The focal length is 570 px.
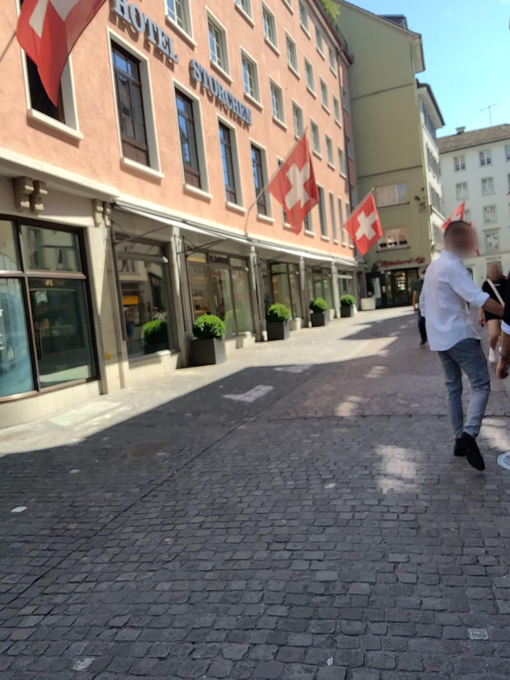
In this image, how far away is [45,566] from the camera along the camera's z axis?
125 inches

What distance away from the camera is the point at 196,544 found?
10.5 feet

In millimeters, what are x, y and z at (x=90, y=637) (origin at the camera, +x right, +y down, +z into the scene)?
(-692, 1251, 2385)

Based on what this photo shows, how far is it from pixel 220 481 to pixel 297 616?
202 centimetres

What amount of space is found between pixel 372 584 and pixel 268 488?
60.1 inches

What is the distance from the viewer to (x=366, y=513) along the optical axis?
338 centimetres

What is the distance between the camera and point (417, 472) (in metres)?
4.02

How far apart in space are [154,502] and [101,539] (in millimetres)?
611

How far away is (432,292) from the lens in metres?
4.11

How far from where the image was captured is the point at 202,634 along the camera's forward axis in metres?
2.29

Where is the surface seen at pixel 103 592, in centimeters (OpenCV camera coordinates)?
(-74, 123, 277)

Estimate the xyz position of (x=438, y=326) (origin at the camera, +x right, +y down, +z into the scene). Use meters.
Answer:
(1.31, -0.08, 4.10)

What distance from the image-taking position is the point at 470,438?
13.5 ft

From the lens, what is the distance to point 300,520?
3363 mm

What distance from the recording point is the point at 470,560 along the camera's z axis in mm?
2684

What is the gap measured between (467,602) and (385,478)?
1633mm
